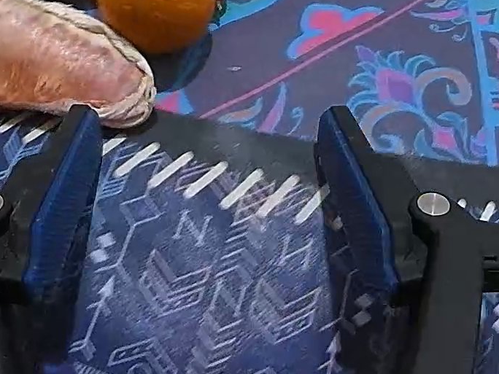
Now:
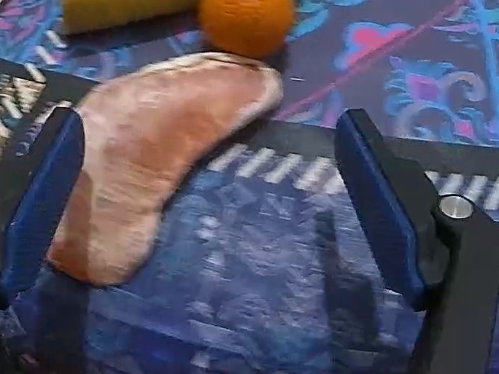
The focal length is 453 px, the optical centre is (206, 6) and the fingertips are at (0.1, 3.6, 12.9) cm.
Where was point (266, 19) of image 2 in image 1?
out of view
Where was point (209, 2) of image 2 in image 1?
out of view
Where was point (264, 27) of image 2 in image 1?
[175, 8]
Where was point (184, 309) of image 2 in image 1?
[69, 350]
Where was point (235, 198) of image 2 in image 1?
[142, 215]
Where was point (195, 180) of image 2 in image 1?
[97, 188]
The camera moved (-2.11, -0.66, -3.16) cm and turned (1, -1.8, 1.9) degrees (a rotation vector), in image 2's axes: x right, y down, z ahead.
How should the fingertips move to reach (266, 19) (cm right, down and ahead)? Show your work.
Match in image 1: out of view, so can't triangulate
Depth by eye ≈ 16.3 cm
Right of the camera = (x − centre x) × depth / focal length = (266 − 206) × 16.3 / 453 = 2.2 cm
Down from the camera = (y − centre y) × depth / focal length = (19 − 6) × 16.3 / 453 = 0.5 cm
Offset = (right, down, depth) − fingertips = (2.2, 0.5, 16.3) − (0.1, 3.6, 12.9) = (2.1, -3.1, 3.4) cm
Between the fingers? no
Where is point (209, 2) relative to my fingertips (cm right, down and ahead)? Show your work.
Match in image 1: out of view, so can't triangulate
Depth by eye ≈ 17.0 cm
Right of the camera = (x − centre x) × depth / focal length = (209 − 206) × 17.0 / 453 = 0.1 cm
Down from the camera = (y − centre y) × depth / focal length = (2 − 6) × 17.0 / 453 = -0.2 cm
Offset = (right, down, depth) − fingertips = (0.1, -0.2, 17.0) − (0.1, 3.6, 12.9) = (0.0, -3.8, 4.1) cm
Between the fingers? no
